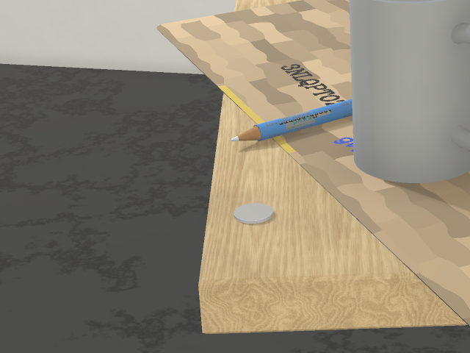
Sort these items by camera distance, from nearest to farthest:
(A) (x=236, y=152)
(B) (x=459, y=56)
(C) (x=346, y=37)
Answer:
1. (B) (x=459, y=56)
2. (A) (x=236, y=152)
3. (C) (x=346, y=37)

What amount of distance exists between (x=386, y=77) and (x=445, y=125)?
0.040 meters

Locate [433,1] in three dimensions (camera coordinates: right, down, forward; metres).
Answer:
(0.098, -0.087, 0.666)

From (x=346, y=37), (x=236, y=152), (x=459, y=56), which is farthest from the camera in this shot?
(x=346, y=37)

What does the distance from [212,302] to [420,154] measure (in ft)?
0.478

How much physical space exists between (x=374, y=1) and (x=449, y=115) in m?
0.071

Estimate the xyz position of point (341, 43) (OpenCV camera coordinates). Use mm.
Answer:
(73, -90, 915)

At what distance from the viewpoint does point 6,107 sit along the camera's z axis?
3.470 metres

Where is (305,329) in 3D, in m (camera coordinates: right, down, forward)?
(0.033, 0.072, 0.633)

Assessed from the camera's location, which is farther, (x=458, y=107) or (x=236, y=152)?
(x=236, y=152)

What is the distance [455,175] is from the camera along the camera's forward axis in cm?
70.8

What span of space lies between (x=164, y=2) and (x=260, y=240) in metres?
2.941

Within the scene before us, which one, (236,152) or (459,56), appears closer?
(459,56)

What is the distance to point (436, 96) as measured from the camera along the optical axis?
2.249 ft

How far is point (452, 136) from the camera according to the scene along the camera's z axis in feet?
2.285

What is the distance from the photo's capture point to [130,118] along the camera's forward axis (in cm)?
334.9

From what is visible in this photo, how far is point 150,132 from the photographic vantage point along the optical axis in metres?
3.253

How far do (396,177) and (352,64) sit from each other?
0.064 m

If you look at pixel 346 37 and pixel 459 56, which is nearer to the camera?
pixel 459 56

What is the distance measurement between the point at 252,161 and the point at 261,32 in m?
0.222

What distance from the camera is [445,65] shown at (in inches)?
26.77

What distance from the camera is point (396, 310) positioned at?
62.6cm

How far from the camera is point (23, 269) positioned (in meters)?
2.650
